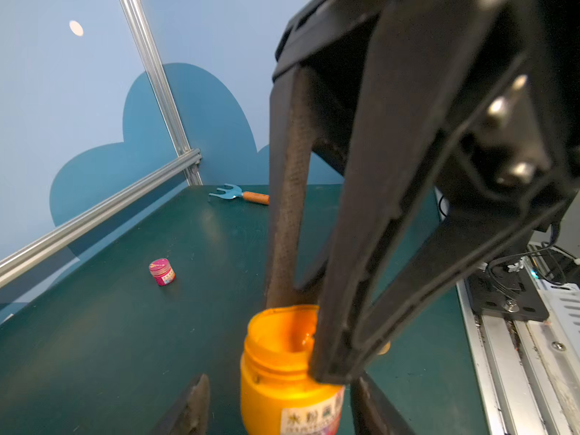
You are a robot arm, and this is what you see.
the depth at the spot at pixel x=466, y=268?
=> About 7.7 centimeters
At what distance from the camera does the spot at pixel x=276, y=201 appear?
=> About 8.5 centimeters
Find which of the spot at pixel x=11, y=29 and the spot at pixel x=498, y=246 lies farther from the camera.
=> The spot at pixel x=11, y=29
Estimate the distance between the camera and the spot at pixel x=405, y=389.
=> About 24.2 centimeters
Estimate, in the real 3D scene, the distance from the spot at pixel x=274, y=278 to the spot at pixel x=405, y=389.
=> About 24.2 centimeters
Distance, the spot at pixel x=276, y=201 to the spot at pixel x=466, y=268?
=> About 6.3 centimeters
